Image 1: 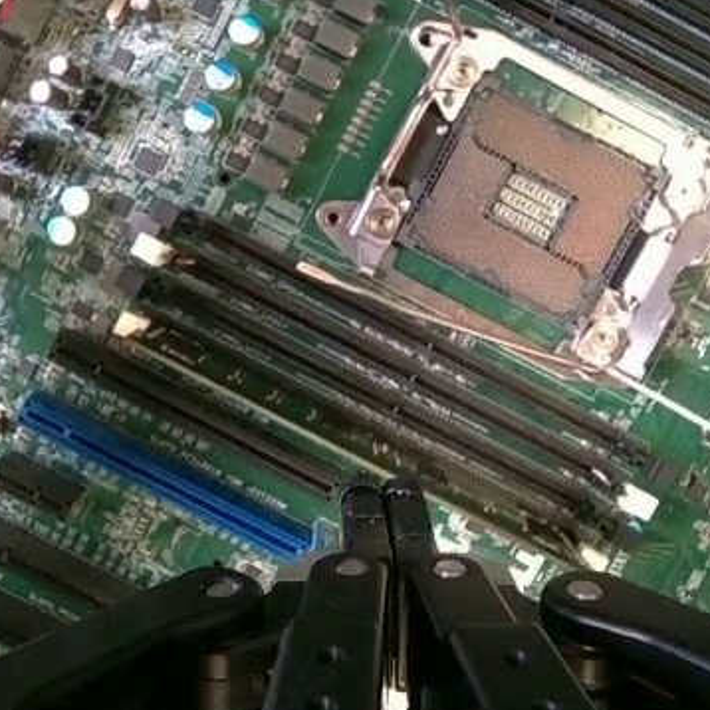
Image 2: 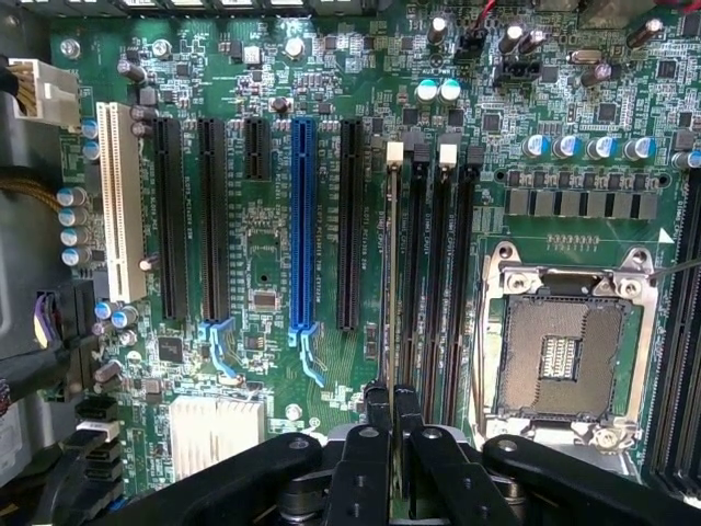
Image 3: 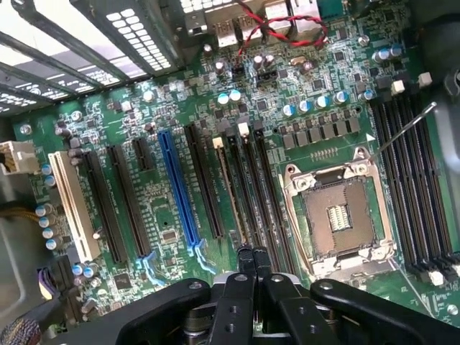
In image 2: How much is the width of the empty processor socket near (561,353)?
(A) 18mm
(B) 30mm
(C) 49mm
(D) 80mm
C
